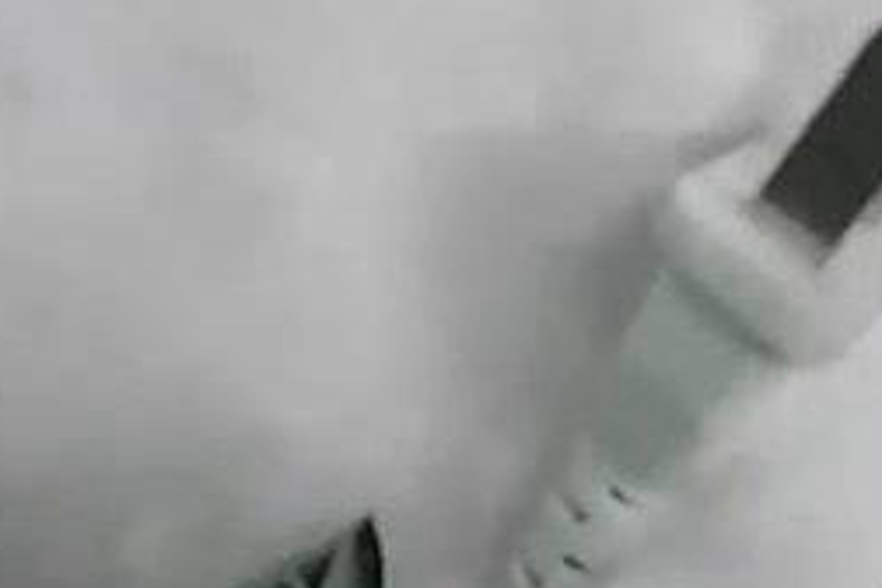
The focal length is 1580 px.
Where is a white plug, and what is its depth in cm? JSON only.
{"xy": [771, 278], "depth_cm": 10.6}
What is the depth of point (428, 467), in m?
0.12
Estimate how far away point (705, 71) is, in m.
0.11
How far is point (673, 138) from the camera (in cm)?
11.1
